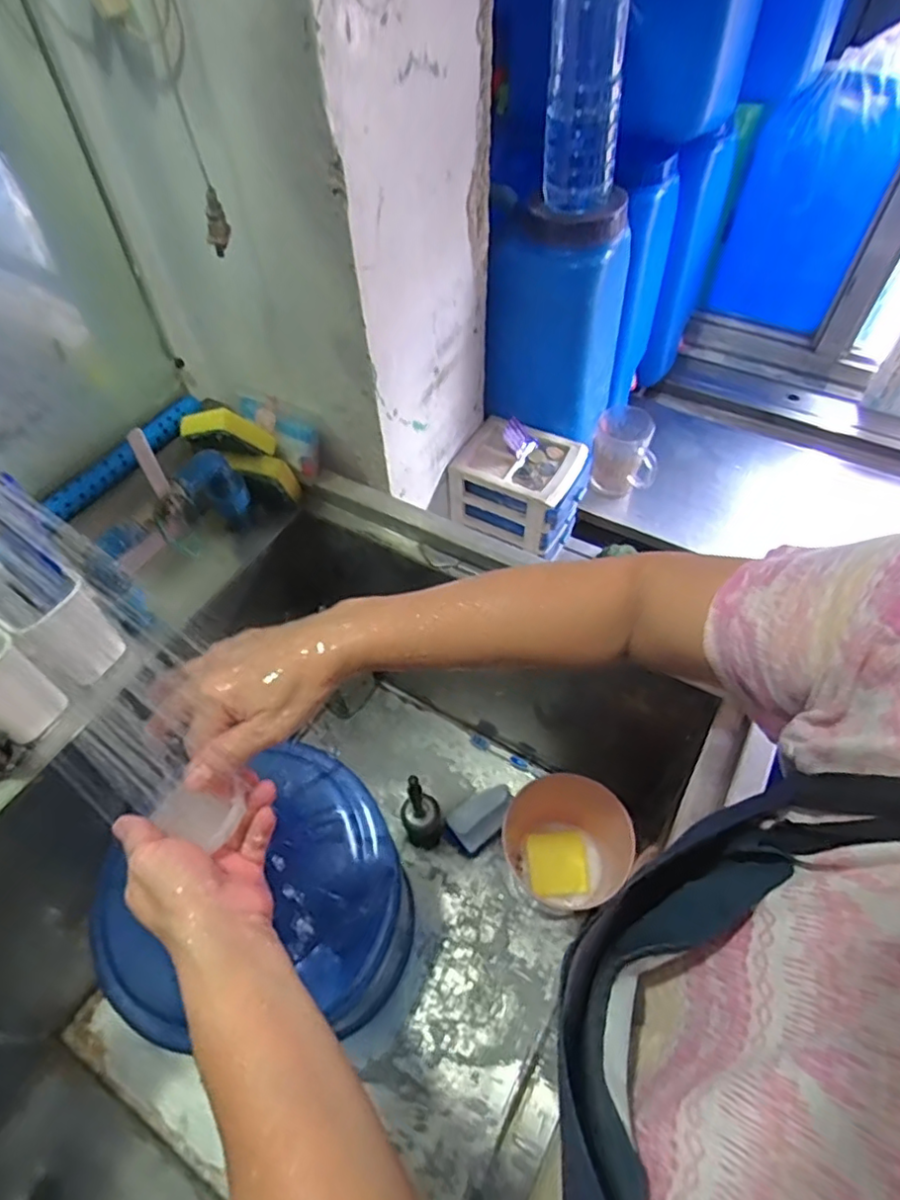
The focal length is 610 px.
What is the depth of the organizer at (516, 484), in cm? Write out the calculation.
Endpoints: (449, 466), (577, 508)
Actual size ≈ 20.2 cm
Size in the image = sqrt((577 - 449)^2 + (508 - 466)^2) = 135 px
Depth = focal length * actual size / size in the image = 610 * 20.2 / 135 = 91.3 cm
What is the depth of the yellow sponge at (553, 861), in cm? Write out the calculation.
Endpoints: (558, 830), (559, 899)
Actual size ≈ 9.2 cm
Size in the image = sqrt((559 - 558)^2 + (899 - 830)^2) = 69 px
Depth = focal length * actual size / size in the image = 610 * 9.2 / 69 = 81.3 cm
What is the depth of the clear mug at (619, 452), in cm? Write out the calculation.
Endpoints: (623, 405), (623, 497)
Actual size ≈ 14.9 cm
Size in the image = 497 - 405 = 92 px
Depth = focal length * actual size / size in the image = 610 * 14.9 / 92 = 98.8 cm
